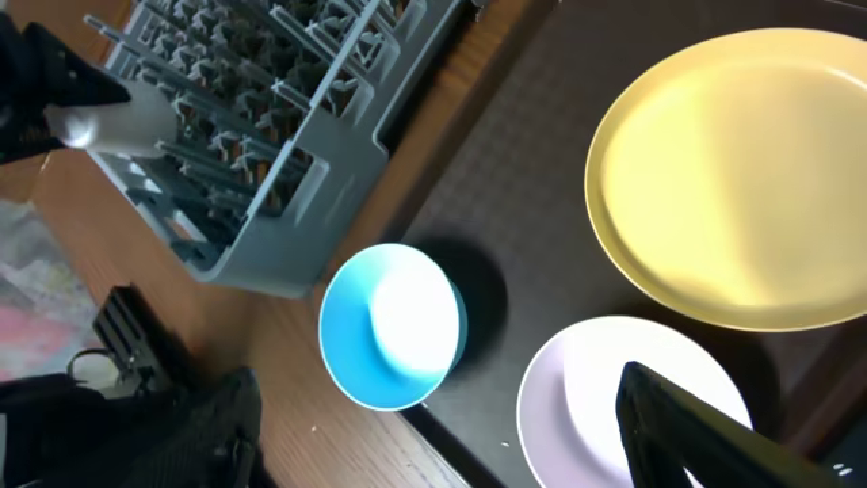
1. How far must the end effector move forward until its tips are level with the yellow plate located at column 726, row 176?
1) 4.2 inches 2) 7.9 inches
2
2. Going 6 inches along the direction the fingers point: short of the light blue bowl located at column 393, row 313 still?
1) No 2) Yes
2
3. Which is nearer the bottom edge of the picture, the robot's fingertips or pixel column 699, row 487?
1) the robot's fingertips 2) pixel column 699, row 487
2
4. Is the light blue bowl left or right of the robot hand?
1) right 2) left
2
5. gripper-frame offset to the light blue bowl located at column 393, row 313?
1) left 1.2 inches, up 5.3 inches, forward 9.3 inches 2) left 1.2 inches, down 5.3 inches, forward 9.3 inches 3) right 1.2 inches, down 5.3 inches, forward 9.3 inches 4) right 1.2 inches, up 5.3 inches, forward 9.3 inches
2
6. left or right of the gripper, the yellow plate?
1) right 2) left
1
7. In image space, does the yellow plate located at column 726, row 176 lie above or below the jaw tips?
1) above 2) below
1
